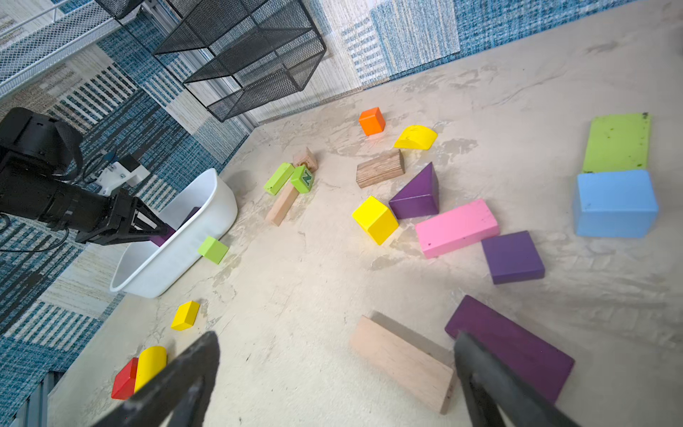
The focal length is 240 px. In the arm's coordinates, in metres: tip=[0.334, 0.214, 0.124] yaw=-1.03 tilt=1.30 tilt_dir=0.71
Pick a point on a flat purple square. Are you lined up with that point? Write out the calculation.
Flat purple square: pixel (513, 257)
Spot straight below the gripper: (414, 397)
Offset right in the picture ≈ 0.087 m
Offset up in the picture ≈ 0.068 m
Picture right, in the arm's axes = (cos(yaw), sin(yaw)) = (cos(-1.03), sin(-1.03)) = (0.515, -0.857)
Picture up, in the arm's axes = (-sin(yaw), cos(yaw)) = (0.857, 0.515)
Move = offset right × picture right + offset up × picture up = 0.087 × (0.515, -0.857) + 0.068 × (0.857, 0.515) = (0.103, -0.040) m
Goal = tip + move = (0.334, 0.214) + (0.103, -0.040) = (0.437, 0.174) m
Length of the move = √(0.103² + (-0.040)²) = 0.110 m
Lined up (within 0.02 m)? 0.110 ≥ 0.02, so no
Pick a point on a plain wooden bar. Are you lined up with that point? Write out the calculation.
Plain wooden bar: pixel (402, 364)
Spot straight below the gripper: (414, 397)
Offset right in the picture ≈ -0.004 m
Offset up in the picture ≈ 0.018 m
Picture right, in the arm's axes = (cos(yaw), sin(yaw)) = (cos(-1.03), sin(-1.03)) = (0.515, -0.857)
Picture up, in the arm's axes = (-sin(yaw), cos(yaw)) = (0.857, 0.515)
Move = offset right × picture right + offset up × picture up = -0.004 × (0.515, -0.857) + 0.018 × (0.857, 0.515) = (0.013, 0.013) m
Goal = tip + move = (0.334, 0.214) + (0.013, 0.013) = (0.347, 0.227) m
Length of the move = √(0.013² + 0.013²) = 0.018 m
Lined up (within 0.02 m)? 0.018 < 0.02, so yes
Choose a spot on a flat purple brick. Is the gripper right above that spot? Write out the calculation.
Flat purple brick: pixel (517, 340)
Spot straight below the gripper: (414, 397)
Offset right in the picture ≈ 0.068 m
Offset up in the picture ≈ 0.020 m
Picture right, in the arm's axes = (cos(yaw), sin(yaw)) = (cos(-1.03), sin(-1.03)) = (0.515, -0.857)
Picture up, in the arm's axes = (-sin(yaw), cos(yaw)) = (0.857, 0.515)
Move = offset right × picture right + offset up × picture up = 0.068 × (0.515, -0.857) + 0.020 × (0.857, 0.515) = (0.052, -0.048) m
Goal = tip + move = (0.334, 0.214) + (0.052, -0.048) = (0.386, 0.166) m
Length of the move = √(0.052² + (-0.048)²) = 0.071 m
Lined up (within 0.02 m)? 0.071 ≥ 0.02, so no
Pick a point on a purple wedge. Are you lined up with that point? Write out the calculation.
Purple wedge: pixel (416, 196)
Spot straight below the gripper: (414, 397)
Offset right in the picture ≈ 0.039 m
Offset up in the picture ≈ 0.139 m
Picture right, in the arm's axes = (cos(yaw), sin(yaw)) = (cos(-1.03), sin(-1.03)) = (0.515, -0.857)
Picture up, in the arm's axes = (-sin(yaw), cos(yaw)) = (0.857, 0.515)
Move = offset right × picture right + offset up × picture up = 0.039 × (0.515, -0.857) + 0.139 × (0.857, 0.515) = (0.139, 0.038) m
Goal = tip + move = (0.334, 0.214) + (0.139, 0.038) = (0.473, 0.252) m
Length of the move = √(0.139² + 0.038²) = 0.144 m
Lined up (within 0.02 m)? 0.144 ≥ 0.02, so no
